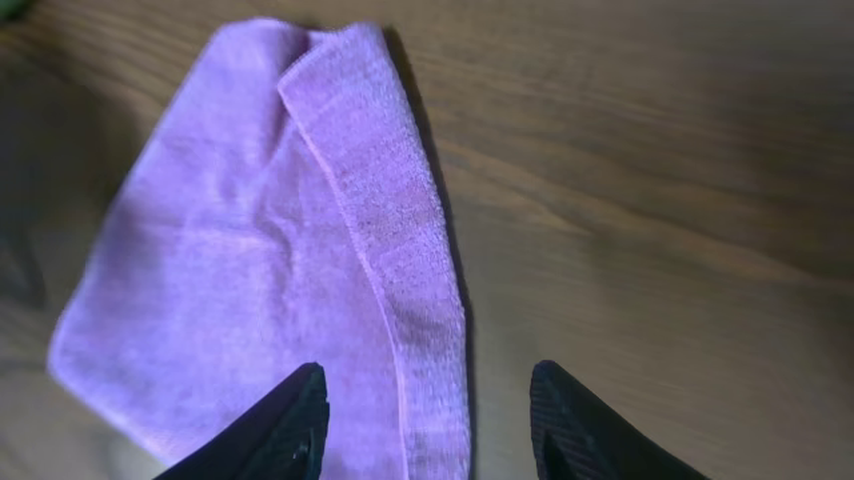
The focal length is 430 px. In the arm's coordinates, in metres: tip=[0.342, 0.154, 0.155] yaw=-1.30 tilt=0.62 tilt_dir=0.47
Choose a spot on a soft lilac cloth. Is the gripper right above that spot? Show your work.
Soft lilac cloth: pixel (271, 267)
Going straight down, the gripper lands at: (462, 345)
Offset right in the image ~ -0.123 m
Offset up in the image ~ 0.048 m
Image right, in the arm's axes = (cos(yaw), sin(yaw)) = (cos(-1.30), sin(-1.30)) = (0.267, -0.964)
Image up, in the arm's axes = (-sin(yaw), cos(yaw)) = (0.964, 0.267)
Move = offset right * image right + offset up * image up = -0.123 * (0.267, -0.964) + 0.048 * (0.964, 0.267) = (0.013, 0.131) m
New position = tip + move = (0.342, 0.154) + (0.013, 0.131) = (0.355, 0.285) m
Length of the move = sqrt(0.013**2 + 0.131**2) = 0.132 m
Lined up (within 0.02 m)? 0.132 >= 0.02, so no
